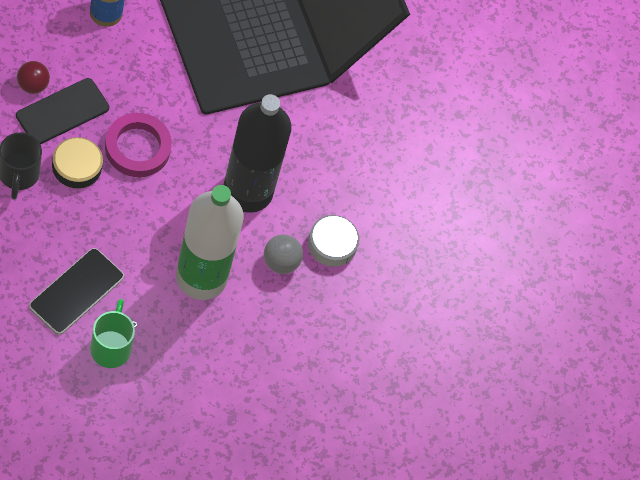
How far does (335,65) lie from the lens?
14.650 feet

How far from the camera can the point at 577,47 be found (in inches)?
180.89

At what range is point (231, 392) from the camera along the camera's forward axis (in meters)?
4.21

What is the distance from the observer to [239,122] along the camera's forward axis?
4159 mm

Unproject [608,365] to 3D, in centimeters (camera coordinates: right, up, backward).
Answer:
(49.1, -21.3, -432.5)

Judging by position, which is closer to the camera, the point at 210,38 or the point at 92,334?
the point at 92,334

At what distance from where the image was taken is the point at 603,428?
4.27m

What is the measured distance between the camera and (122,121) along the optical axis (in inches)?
172.02

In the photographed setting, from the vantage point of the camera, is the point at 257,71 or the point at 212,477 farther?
the point at 257,71

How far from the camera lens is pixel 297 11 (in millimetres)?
4530

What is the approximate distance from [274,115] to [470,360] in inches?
21.74

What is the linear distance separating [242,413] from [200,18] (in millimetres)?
747

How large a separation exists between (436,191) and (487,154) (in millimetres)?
122

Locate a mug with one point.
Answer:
(20, 162)

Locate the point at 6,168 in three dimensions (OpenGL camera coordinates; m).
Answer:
(-0.525, 0.120, -4.256)

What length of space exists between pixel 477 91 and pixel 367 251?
0.39 meters

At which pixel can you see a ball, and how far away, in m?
(33, 77), 4.349 m

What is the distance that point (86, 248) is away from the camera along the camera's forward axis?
4281 millimetres
